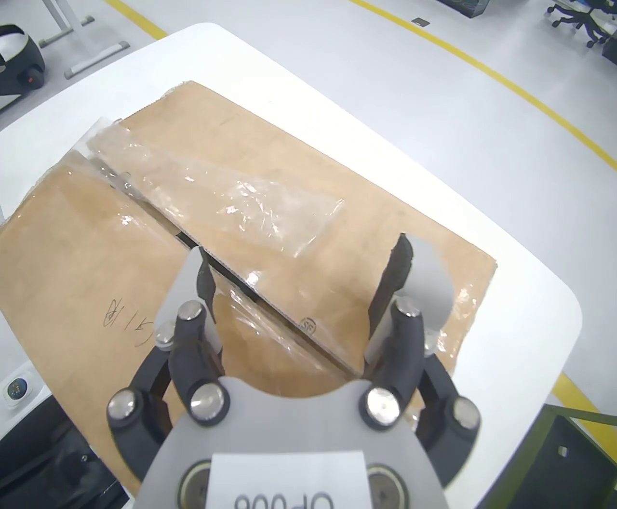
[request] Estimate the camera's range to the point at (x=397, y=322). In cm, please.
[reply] The camera is 7.7cm from the point at (x=397, y=322).
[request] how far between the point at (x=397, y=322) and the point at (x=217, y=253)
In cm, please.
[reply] Best guess: 11.8cm.
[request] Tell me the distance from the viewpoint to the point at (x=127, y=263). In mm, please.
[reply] 148mm, roughly.
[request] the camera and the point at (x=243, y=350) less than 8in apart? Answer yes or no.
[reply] yes
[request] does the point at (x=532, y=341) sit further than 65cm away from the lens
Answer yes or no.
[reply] no
